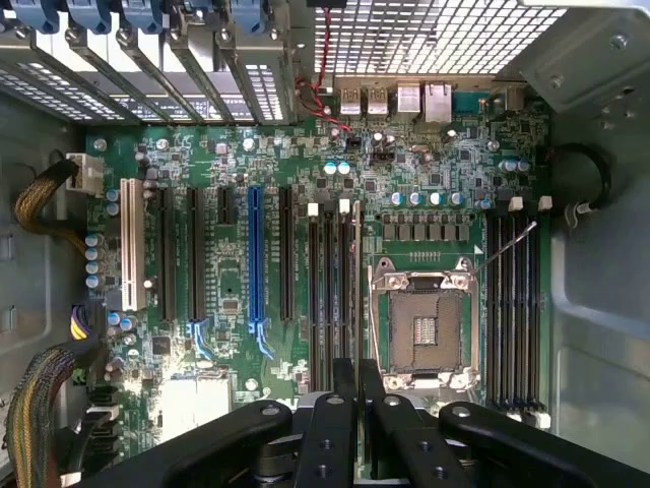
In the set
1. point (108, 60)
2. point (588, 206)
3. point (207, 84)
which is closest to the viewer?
point (108, 60)

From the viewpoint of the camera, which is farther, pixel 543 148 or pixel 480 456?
pixel 543 148

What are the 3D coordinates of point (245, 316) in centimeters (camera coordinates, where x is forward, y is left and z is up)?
(27.5, 5.4, -4.7)

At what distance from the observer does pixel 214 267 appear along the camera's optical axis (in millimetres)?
274

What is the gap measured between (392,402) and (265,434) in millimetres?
37

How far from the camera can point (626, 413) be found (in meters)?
0.216

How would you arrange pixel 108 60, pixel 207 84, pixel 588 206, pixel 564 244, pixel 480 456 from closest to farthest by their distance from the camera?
pixel 480 456 → pixel 108 60 → pixel 207 84 → pixel 588 206 → pixel 564 244

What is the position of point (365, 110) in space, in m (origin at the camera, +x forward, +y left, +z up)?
(0.272, -0.028, 0.094)

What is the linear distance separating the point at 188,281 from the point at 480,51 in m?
0.222

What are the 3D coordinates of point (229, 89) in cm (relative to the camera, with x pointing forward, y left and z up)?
(21.3, 5.1, 8.5)

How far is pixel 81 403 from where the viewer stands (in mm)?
267

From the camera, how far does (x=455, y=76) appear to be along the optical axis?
0.790 ft

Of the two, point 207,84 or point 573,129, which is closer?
point 207,84

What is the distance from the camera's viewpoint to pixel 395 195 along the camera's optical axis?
0.268m

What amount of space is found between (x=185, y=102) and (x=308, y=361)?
18.3 centimetres

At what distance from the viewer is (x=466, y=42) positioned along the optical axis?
195mm

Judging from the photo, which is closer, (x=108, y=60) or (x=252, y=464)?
(x=252, y=464)

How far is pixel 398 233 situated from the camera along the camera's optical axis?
0.271 m

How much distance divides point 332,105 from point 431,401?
0.697 feet

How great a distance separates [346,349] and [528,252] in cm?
14.4

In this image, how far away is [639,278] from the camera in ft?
0.682

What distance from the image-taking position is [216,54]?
175mm

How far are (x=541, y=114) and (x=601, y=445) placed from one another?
21.7cm
